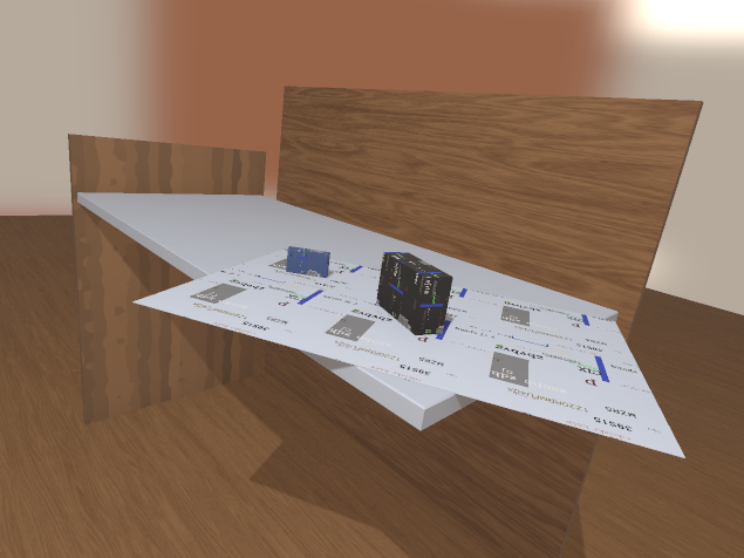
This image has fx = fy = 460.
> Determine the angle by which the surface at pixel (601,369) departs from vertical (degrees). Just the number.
90
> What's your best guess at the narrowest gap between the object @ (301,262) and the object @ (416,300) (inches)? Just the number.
5
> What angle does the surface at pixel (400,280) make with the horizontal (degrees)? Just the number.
90
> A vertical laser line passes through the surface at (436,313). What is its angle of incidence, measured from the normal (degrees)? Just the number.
90
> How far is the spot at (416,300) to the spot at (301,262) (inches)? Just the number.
11
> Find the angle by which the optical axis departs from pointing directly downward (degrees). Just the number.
73
